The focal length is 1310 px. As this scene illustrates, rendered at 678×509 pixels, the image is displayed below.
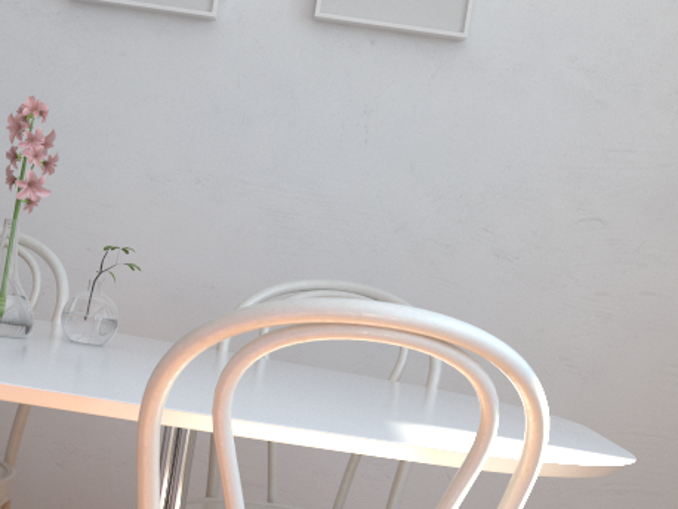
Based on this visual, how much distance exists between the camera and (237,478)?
122 centimetres

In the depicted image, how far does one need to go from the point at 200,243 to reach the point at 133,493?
1.78 feet

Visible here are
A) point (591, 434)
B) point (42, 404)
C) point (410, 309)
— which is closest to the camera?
point (410, 309)

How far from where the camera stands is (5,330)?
5.93 ft

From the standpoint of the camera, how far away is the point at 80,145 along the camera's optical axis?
2718 mm

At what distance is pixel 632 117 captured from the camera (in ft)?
9.01

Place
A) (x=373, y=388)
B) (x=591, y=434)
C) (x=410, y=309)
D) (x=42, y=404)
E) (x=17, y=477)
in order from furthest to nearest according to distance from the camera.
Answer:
(x=17, y=477)
(x=373, y=388)
(x=591, y=434)
(x=42, y=404)
(x=410, y=309)

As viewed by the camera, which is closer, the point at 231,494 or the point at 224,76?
the point at 231,494

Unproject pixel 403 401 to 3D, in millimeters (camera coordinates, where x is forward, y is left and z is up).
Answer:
(1843, -88, -205)

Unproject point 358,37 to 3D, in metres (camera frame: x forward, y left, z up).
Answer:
(2.73, -0.04, 0.45)

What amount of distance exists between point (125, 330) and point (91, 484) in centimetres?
33

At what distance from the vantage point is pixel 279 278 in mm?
2727

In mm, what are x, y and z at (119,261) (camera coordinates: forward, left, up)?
(2719, 460, -14)

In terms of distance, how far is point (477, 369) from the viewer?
1.21m

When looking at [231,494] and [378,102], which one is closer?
[231,494]

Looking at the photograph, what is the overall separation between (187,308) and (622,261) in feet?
2.94

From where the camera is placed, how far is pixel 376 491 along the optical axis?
273 centimetres

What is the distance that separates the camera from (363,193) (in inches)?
108

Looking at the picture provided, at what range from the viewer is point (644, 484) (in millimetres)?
2743

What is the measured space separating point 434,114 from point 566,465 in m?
1.38

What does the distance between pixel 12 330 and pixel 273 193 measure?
1.00 metres

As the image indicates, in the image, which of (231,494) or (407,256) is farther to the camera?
(407,256)

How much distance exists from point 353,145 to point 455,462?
140cm
